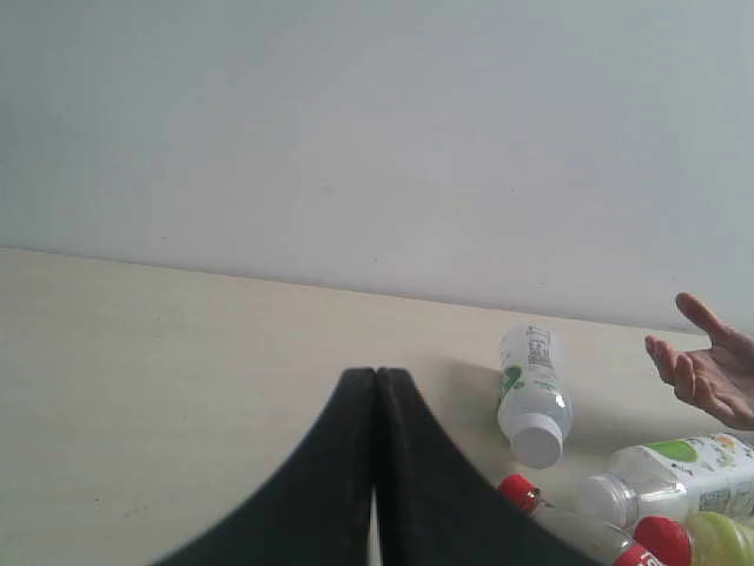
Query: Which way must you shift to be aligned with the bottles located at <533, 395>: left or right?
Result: Right
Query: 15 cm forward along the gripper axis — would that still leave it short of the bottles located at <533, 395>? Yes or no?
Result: Yes
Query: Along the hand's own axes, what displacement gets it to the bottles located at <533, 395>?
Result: 12.6 cm right, 19.7 cm down and 29.9 cm forward
